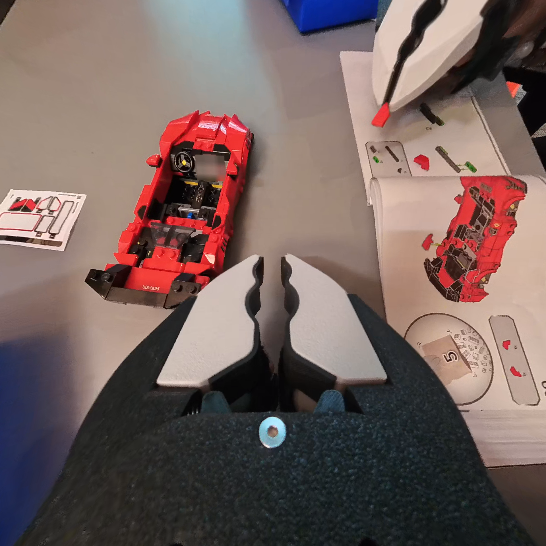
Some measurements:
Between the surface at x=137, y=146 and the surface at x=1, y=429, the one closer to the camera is the surface at x=1, y=429.
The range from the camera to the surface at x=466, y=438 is 52mm.
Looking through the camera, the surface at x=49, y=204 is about 192mm away.
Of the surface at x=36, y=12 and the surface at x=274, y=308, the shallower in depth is the surface at x=274, y=308.
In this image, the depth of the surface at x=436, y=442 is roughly 51mm.
